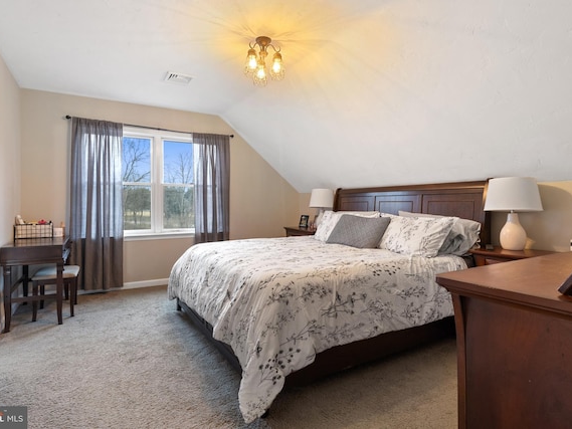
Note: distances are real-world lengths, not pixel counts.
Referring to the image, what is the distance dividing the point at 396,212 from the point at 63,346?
344cm

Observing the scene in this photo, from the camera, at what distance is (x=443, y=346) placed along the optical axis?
2.55 metres

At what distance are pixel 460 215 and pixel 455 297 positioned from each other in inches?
100

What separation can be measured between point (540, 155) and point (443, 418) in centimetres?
207

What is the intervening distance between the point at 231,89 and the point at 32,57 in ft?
6.09

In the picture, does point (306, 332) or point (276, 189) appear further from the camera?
point (276, 189)

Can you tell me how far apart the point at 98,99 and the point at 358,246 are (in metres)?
3.56

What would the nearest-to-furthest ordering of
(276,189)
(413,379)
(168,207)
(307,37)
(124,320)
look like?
(413,379) → (307,37) → (124,320) → (168,207) → (276,189)

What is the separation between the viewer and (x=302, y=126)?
385cm

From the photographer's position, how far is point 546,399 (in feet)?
2.40

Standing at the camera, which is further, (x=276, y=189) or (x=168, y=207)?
(x=276, y=189)

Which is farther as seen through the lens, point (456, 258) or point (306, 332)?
point (456, 258)

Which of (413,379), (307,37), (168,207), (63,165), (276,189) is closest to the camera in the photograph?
(413,379)

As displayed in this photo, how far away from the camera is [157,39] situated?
8.34 ft

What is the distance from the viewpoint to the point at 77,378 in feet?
6.64

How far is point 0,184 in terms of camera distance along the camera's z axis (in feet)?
8.86

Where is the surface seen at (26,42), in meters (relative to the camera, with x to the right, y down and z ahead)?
(-2.15, -1.42, 2.60)

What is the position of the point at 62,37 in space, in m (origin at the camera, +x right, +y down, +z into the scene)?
(-1.79, -1.42, 2.52)

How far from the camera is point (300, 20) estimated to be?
2.25 metres

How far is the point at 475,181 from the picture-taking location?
3036mm

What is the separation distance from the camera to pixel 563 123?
222 centimetres

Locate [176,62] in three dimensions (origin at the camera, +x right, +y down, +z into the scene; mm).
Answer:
(-1023, -1415, 2957)

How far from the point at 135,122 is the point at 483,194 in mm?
4053
